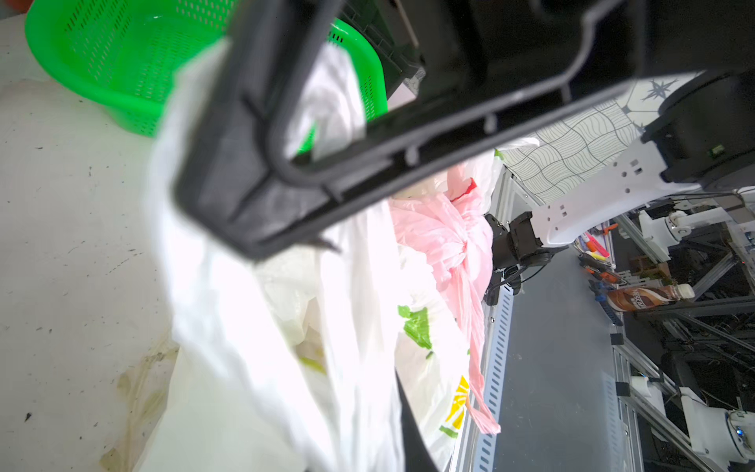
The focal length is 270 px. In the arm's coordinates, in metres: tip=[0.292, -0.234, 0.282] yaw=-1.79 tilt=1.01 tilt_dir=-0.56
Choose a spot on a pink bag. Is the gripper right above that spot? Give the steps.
Pink bag: at (452, 233)
Where the gripper would land: (263, 372)
Error right in the picture: about 0.128 m
Error up in the picture: about 0.114 m
Picture right, in the arm's axes = (cos(yaw), sin(yaw)) = (cos(-1.79), sin(-1.79)) = (-0.217, -0.976)
Picture up, in the arm's axes = (-sin(yaw), cos(yaw)) = (0.976, -0.217)
Move = error right * picture right + error up * picture up = 0.128 * (-0.217, -0.976) + 0.114 * (0.976, -0.217) = (0.083, -0.150) m
New position = tip + move = (0.292, -0.234) + (0.083, -0.150) = (0.375, -0.384) m
Length of the move = sqrt(0.083^2 + (-0.150)^2) = 0.171 m
Lined up (within 0.02 m)? 0.171 >= 0.02, so no
